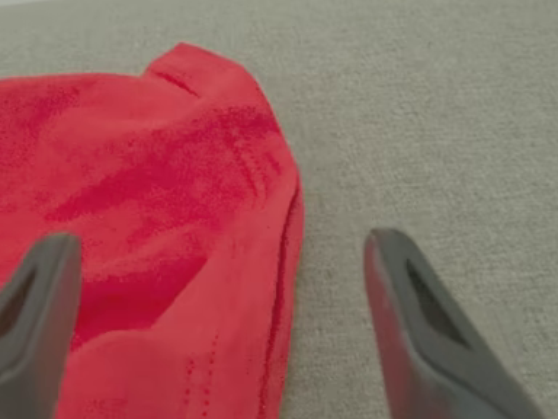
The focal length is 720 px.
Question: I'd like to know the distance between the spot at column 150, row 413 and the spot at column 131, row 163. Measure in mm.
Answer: About 99 millimetres.

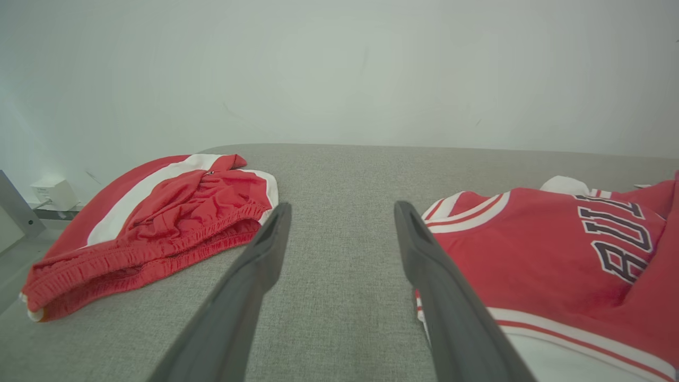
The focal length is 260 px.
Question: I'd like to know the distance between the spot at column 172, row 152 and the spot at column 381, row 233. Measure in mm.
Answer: About 643 millimetres.

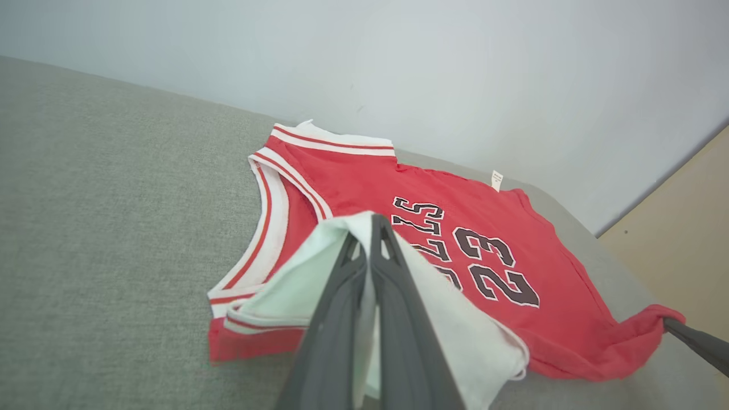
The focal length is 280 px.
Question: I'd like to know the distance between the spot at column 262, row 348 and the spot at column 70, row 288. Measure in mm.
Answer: About 107 millimetres.

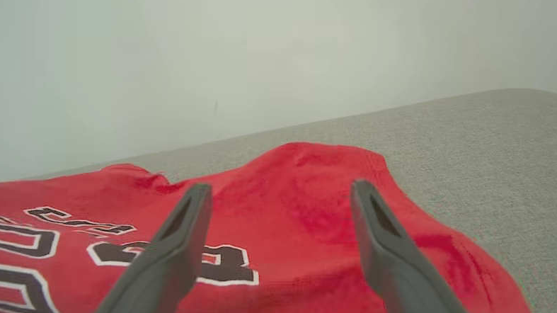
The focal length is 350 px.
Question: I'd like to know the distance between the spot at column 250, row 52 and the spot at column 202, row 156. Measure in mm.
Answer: About 238 millimetres.

